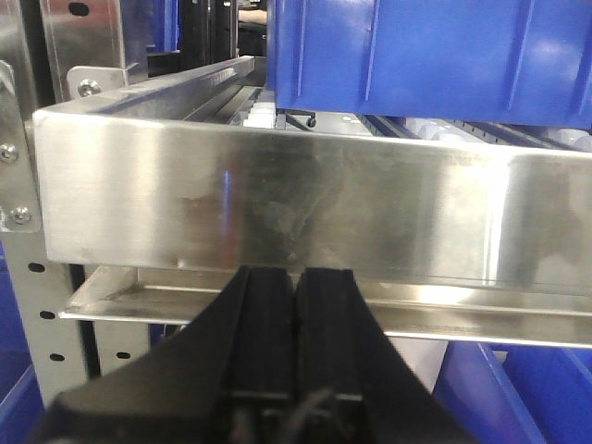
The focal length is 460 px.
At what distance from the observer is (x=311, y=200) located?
0.639 ft

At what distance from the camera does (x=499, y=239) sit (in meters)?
0.218

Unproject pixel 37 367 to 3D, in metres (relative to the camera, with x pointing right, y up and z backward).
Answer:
(-0.217, -0.146, -0.403)

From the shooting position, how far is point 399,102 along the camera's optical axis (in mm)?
474

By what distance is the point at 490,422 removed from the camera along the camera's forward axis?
77.3 centimetres

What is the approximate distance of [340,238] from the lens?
19.6cm

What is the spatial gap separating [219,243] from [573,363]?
0.805 metres

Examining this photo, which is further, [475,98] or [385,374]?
[475,98]

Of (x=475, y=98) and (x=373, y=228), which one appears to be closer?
(x=373, y=228)

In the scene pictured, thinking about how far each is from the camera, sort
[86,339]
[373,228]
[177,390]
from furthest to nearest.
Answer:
[86,339], [373,228], [177,390]

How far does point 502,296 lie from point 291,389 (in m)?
0.240

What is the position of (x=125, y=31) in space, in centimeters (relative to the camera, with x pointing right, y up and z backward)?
(-10.5, 11.2, -30.1)

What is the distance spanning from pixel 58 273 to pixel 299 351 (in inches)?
13.00

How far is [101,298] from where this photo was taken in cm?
25.8

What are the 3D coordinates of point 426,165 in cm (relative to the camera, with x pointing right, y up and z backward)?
(6.2, 1.6, -20.0)

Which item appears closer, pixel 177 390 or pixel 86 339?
pixel 177 390

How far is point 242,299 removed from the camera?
96mm

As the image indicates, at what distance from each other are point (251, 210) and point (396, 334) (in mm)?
113

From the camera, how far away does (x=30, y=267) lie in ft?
1.157

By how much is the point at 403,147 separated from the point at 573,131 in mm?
433

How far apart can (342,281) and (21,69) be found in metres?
0.288

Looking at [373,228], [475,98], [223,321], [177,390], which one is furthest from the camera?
[475,98]

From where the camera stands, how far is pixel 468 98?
18.66 inches
